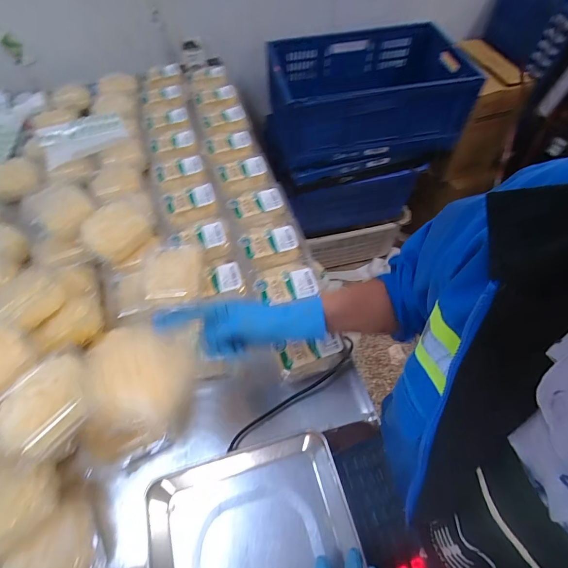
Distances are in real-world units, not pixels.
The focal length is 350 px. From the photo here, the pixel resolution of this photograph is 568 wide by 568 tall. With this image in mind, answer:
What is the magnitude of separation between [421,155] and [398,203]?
220mm

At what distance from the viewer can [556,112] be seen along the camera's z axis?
1.18m

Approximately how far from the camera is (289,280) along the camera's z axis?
64.7cm

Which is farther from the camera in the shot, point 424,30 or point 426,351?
point 424,30

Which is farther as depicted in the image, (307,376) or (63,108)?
(63,108)

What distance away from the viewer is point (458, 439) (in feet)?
0.93

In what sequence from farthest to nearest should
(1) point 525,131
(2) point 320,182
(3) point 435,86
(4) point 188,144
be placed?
(1) point 525,131 → (2) point 320,182 → (3) point 435,86 → (4) point 188,144

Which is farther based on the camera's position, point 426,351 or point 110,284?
point 110,284

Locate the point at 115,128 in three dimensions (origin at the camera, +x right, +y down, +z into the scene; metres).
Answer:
(-0.438, -0.404, 0.902)

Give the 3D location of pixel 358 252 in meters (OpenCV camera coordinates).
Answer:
(0.336, -0.144, 1.578)

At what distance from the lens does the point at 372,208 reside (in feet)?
4.42

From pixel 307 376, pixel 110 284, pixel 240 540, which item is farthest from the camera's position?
pixel 110 284

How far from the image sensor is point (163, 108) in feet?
3.12

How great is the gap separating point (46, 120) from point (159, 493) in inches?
39.74

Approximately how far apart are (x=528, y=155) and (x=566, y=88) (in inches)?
10.42

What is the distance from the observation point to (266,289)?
637 mm

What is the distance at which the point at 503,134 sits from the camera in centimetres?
129.3

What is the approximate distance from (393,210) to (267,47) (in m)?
0.74

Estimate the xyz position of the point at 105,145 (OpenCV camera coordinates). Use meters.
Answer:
(-0.441, -0.341, 0.858)

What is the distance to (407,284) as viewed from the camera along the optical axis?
434mm

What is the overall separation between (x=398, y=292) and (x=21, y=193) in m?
0.94

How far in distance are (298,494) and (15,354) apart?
0.44 m

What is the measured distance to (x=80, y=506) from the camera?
0.49m
